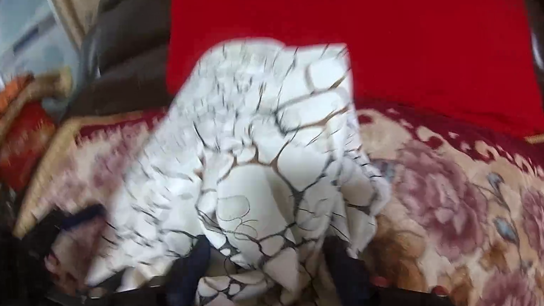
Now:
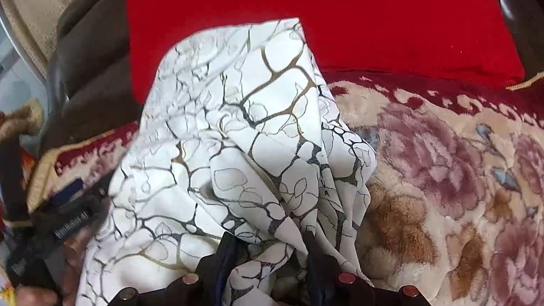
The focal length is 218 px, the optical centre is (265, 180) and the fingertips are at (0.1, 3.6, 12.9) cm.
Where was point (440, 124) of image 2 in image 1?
[454, 167]
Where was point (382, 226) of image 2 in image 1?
[382, 256]
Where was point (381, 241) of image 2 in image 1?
[379, 269]
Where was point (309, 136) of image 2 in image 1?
[337, 156]
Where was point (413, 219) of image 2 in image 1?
[410, 254]
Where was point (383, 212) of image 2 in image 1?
[386, 243]
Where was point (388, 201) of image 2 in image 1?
[391, 234]
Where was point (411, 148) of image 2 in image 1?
[423, 187]
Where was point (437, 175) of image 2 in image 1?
[442, 216]
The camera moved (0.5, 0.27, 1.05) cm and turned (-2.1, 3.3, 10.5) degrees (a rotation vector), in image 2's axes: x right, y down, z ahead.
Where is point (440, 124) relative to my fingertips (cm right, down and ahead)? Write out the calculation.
Same point in image 1: (454, 167)
Lens distortion: too large to triangulate
Depth ≈ 17.0 cm
Right of the camera ≈ 18.6 cm
Down from the camera ≈ -5.9 cm
Offset = (right, down, depth) − fingertips = (18.6, -5.9, 17.0) − (0.1, 3.6, 12.9) = (18.5, -9.5, 4.1) cm
Would the fingertips close on that exact spot? no
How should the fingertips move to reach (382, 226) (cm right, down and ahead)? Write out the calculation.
Same point in image 1: (382, 256)
Lens distortion: too large to triangulate
Depth ≈ 12.1 cm
Right of the camera ≈ 7.4 cm
Down from the camera ≈ 2.9 cm
Offset = (right, down, depth) − fingertips = (7.4, 2.9, 12.1) − (0.1, 3.6, 12.9) = (7.3, -0.7, -0.8) cm
Would the fingertips close on that exact spot? no
